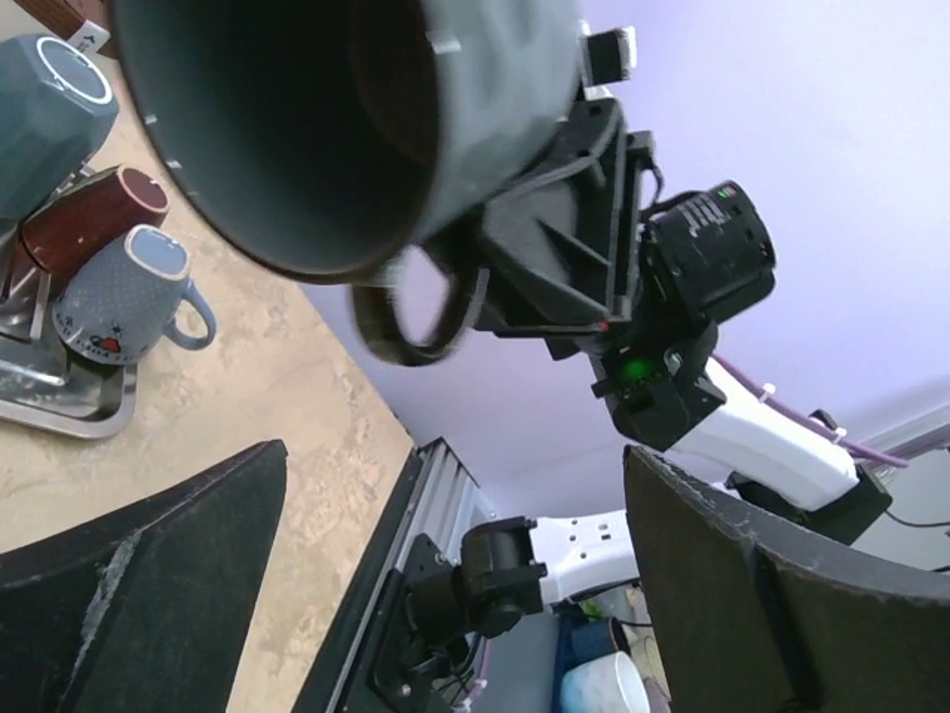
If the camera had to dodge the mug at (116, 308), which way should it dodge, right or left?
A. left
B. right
B. right
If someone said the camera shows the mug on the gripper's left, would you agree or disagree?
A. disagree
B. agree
B. agree
